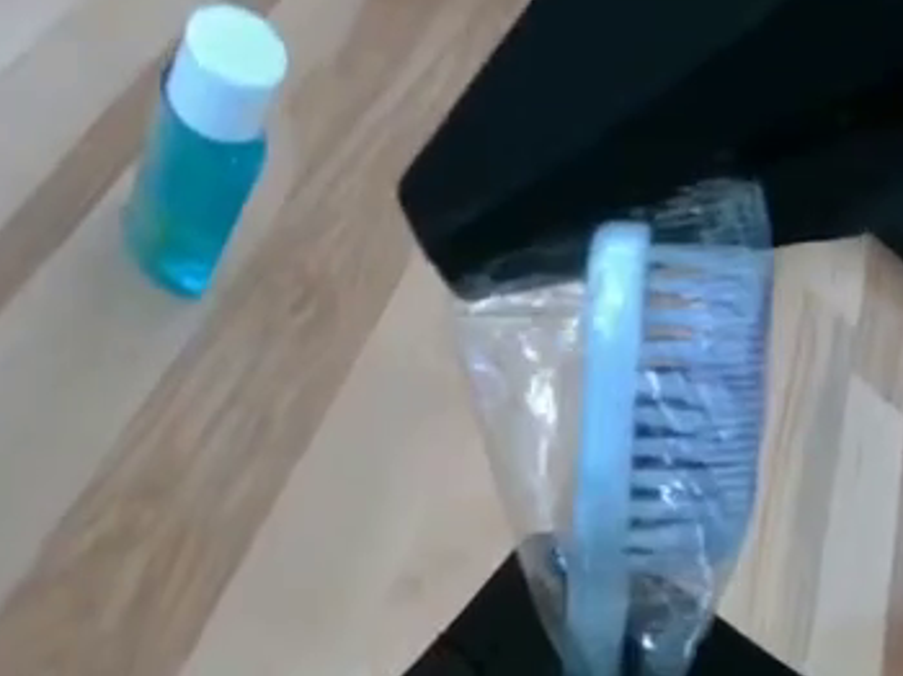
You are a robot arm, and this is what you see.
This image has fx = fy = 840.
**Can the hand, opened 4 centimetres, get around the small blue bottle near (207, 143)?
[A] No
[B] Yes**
[B] Yes

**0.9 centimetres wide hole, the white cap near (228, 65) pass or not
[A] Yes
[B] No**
[B] No

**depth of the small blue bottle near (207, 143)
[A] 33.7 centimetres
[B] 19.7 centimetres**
[B] 19.7 centimetres

